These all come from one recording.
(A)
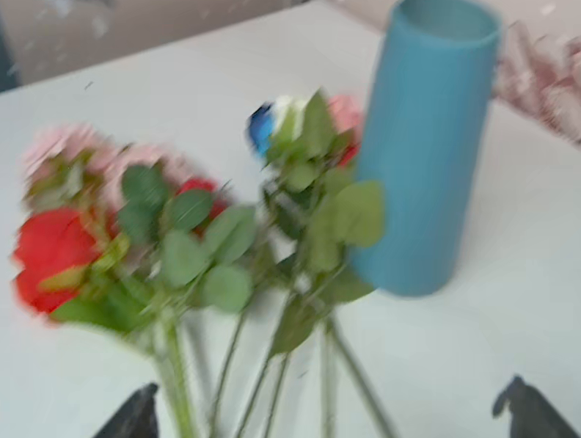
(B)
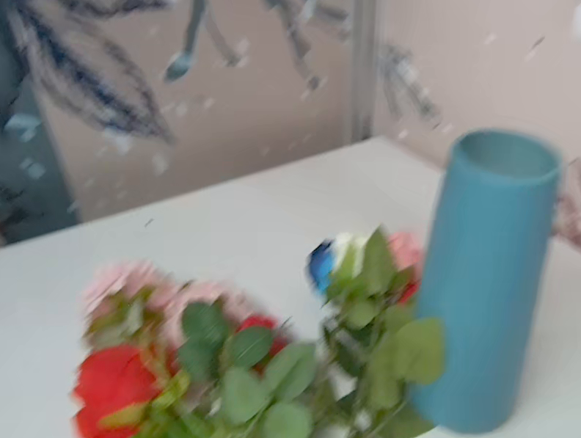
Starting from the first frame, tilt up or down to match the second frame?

Up

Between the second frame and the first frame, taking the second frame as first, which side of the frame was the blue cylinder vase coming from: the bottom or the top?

The bottom

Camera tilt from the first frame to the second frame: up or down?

Up

